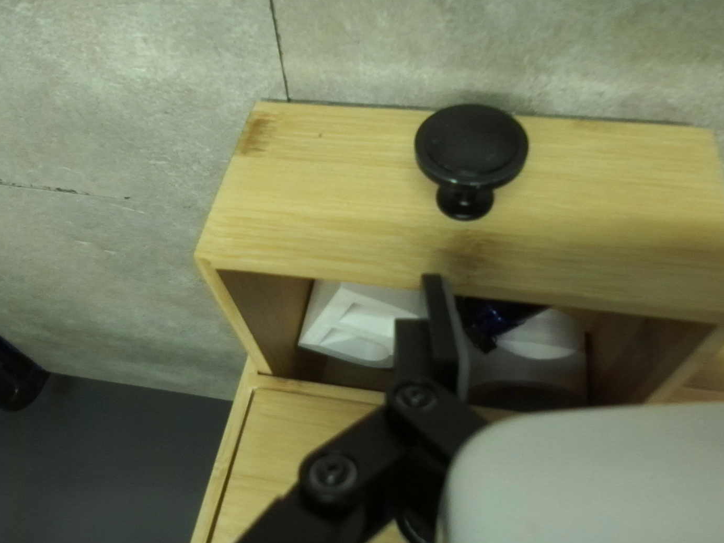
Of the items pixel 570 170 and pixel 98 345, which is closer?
pixel 570 170

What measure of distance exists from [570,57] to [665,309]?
8.3cm

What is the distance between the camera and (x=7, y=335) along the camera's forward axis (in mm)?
500

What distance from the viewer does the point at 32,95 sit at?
0.770 feet

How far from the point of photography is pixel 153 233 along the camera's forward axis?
310 mm

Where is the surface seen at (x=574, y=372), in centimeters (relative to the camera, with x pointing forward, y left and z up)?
(26.1, -10.0, -4.8)

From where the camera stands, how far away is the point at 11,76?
22.8 centimetres

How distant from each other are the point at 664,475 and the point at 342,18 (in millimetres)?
158

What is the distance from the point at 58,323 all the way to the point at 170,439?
0.168 m

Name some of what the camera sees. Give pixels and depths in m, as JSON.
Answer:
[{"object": "round black knob", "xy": [472, 146], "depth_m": 0.151}, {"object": "pulled-out drawer", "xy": [347, 228], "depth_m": 0.169}]

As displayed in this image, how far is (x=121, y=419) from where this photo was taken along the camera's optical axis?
56.3 cm

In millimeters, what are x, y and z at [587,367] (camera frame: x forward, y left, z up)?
(272, -110, -47)

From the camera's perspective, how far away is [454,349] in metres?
0.114

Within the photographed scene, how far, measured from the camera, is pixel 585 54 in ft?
0.569

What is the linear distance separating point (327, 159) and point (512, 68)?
0.220 feet

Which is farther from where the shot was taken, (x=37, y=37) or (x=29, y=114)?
(x=29, y=114)

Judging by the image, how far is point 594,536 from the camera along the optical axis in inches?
2.54

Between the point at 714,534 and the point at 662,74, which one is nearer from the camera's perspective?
the point at 714,534
